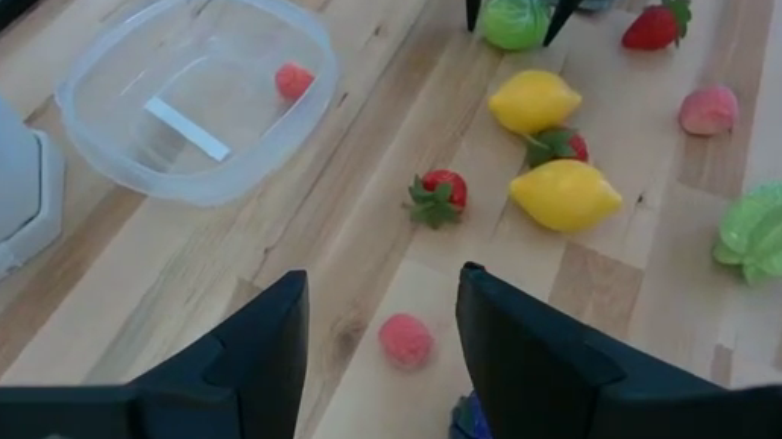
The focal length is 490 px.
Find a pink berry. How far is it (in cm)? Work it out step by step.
Position in the image: (406, 339)
Opposite edges: (406, 313), (406, 369)
Apparent size = 369 - 313 = 56 px
Actual size ≈ 3.0 cm
Depth = focal length * actual size / apparent size = 490 * 3.0 / 56 = 26.2 cm
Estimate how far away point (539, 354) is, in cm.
7.0
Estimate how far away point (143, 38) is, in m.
0.376
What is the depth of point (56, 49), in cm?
41.6
